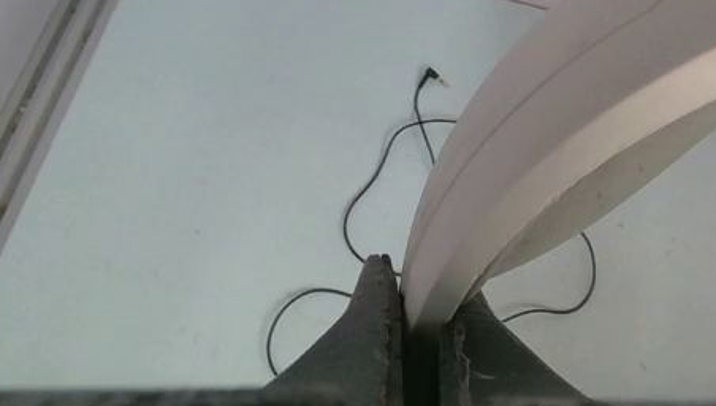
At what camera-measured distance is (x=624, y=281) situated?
0.612m

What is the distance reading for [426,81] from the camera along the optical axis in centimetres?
68.4

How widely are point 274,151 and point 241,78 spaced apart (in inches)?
3.35

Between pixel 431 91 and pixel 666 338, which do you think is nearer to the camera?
pixel 666 338

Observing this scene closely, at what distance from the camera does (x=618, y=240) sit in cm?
62.9

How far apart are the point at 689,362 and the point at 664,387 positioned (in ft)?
0.121

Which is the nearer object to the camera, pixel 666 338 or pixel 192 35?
pixel 666 338

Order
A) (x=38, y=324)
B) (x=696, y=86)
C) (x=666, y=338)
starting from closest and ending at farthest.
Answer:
(x=696, y=86), (x=38, y=324), (x=666, y=338)

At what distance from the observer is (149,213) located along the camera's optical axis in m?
0.601

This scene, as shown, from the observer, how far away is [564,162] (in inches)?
3.34

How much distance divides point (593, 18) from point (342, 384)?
6.0 centimetres

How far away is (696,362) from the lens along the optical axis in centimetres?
58.5

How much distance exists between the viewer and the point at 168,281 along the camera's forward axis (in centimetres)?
57.8

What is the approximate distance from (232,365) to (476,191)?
1.604 ft

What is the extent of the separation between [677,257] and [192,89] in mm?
488

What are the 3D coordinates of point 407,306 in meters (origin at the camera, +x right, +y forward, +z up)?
(0.008, 0.109, -0.017)

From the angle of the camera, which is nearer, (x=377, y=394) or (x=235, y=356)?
(x=377, y=394)

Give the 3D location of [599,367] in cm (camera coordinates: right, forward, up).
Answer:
(21.2, 57.8, -14.4)

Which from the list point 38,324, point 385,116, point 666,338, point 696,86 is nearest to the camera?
point 696,86

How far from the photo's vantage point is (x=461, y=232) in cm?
9.5

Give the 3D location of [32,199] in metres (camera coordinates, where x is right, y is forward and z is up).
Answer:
(-0.267, 0.597, 0.004)

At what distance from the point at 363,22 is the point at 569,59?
0.638 meters

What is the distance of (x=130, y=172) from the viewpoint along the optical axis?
24.22 inches
